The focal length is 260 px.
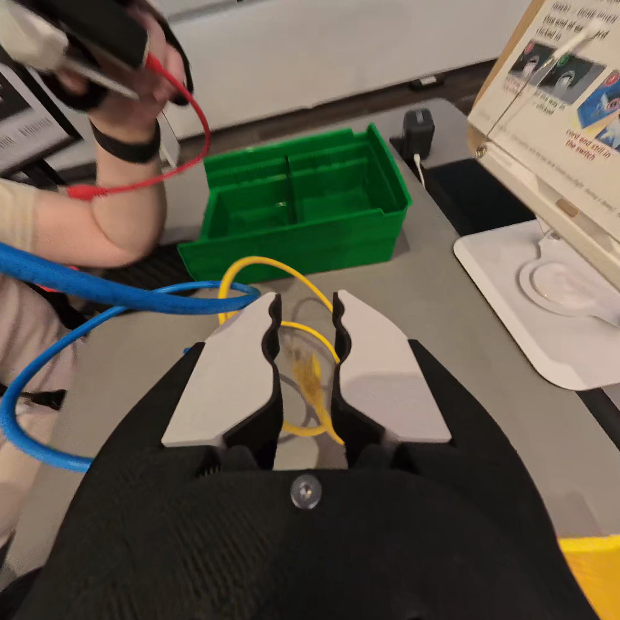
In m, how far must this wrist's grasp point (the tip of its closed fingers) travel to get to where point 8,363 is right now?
0.449

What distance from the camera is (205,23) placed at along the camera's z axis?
76.33 inches

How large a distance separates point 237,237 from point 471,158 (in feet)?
1.534

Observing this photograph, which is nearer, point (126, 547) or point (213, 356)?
point (126, 547)

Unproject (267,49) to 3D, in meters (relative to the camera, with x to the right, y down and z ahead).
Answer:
(-0.343, -2.107, 2.102)

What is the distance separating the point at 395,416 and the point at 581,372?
12.46 inches

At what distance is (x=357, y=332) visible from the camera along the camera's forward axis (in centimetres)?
9.9

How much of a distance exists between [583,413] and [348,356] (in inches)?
11.92

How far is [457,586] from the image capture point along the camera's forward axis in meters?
0.039

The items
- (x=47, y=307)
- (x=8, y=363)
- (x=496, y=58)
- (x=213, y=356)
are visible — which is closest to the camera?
(x=213, y=356)

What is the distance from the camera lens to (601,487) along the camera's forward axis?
0.216 meters

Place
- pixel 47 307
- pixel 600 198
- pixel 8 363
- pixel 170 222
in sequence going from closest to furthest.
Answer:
pixel 600 198 < pixel 8 363 < pixel 47 307 < pixel 170 222

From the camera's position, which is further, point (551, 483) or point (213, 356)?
point (551, 483)

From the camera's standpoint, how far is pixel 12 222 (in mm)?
335

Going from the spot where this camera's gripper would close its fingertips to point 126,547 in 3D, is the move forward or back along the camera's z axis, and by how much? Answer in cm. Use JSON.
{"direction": "back", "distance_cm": 10.2}

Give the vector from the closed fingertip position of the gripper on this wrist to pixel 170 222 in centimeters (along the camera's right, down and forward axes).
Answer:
(-27.8, -16.8, 37.4)

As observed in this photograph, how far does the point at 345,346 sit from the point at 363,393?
0.074ft

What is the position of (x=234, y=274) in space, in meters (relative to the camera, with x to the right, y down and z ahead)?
(-0.060, -0.028, 0.206)

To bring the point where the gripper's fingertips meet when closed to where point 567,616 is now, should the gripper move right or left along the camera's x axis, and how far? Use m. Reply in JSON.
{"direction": "right", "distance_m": 0.040}

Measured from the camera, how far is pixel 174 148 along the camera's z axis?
2.374 m

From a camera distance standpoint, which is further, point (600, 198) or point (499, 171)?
point (499, 171)

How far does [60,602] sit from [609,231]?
294mm

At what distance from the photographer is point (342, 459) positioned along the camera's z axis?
25.5 centimetres

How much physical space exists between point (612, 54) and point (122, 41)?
312 mm

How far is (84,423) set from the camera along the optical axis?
0.315 meters

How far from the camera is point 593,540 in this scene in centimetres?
13.3

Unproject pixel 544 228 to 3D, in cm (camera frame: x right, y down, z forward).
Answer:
(29.7, -10.3, 32.8)
